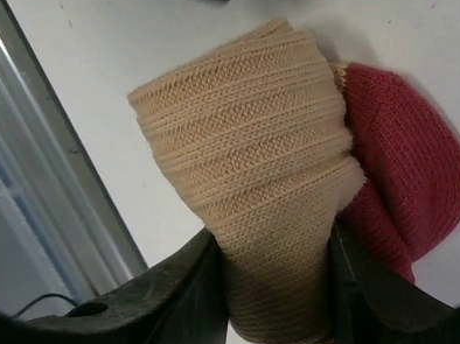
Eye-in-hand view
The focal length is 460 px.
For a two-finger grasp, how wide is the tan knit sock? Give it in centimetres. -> about 4.3cm
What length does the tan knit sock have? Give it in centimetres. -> about 6.9cm
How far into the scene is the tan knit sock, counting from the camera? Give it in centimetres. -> about 10.8cm
